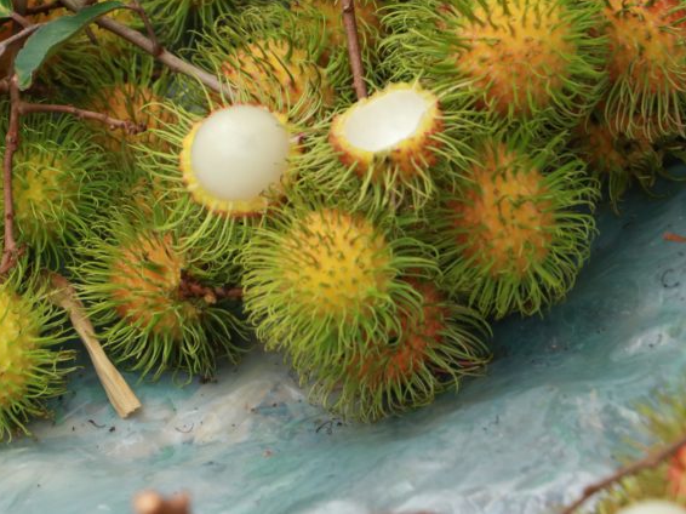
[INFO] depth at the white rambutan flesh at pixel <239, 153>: 0.532 m
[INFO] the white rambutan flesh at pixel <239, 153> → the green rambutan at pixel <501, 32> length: 0.079 m
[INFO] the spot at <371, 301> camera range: 0.519 m
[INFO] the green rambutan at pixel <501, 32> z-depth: 0.523 m
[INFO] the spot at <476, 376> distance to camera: 0.576 m
